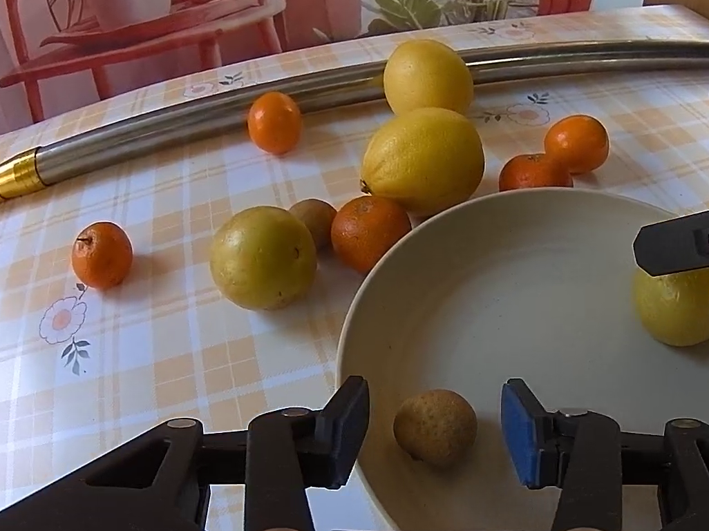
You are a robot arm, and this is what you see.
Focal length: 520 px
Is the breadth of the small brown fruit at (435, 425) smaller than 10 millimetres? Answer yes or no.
No

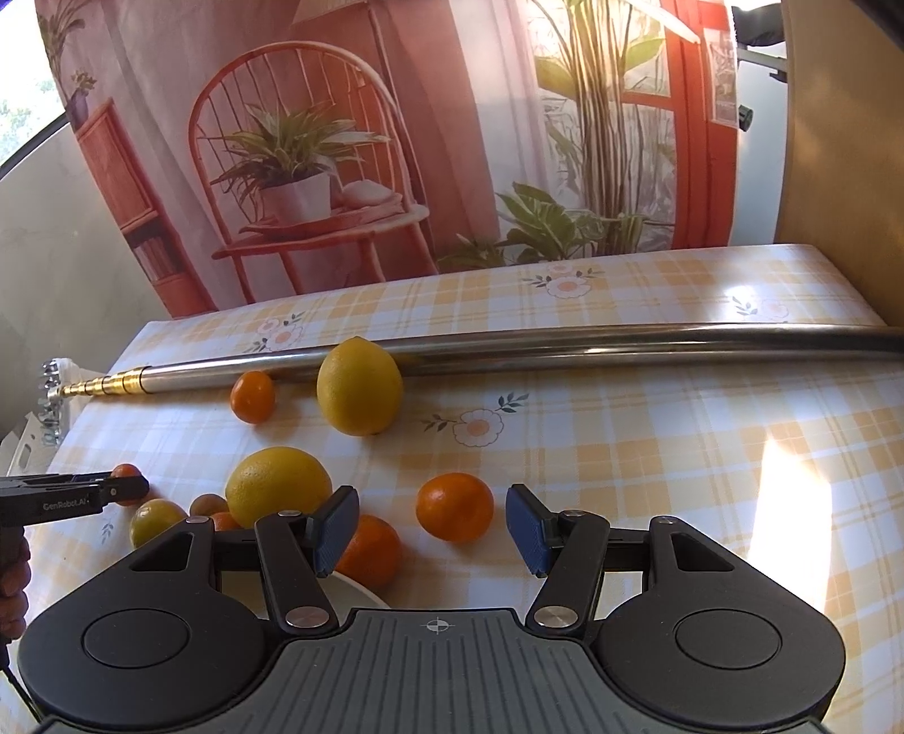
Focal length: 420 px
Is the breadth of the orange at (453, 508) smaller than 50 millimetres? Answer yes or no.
Yes

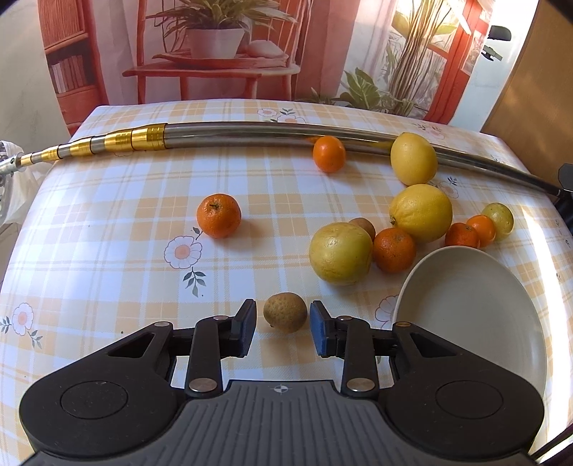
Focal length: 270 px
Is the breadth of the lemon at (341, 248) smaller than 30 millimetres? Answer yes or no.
No

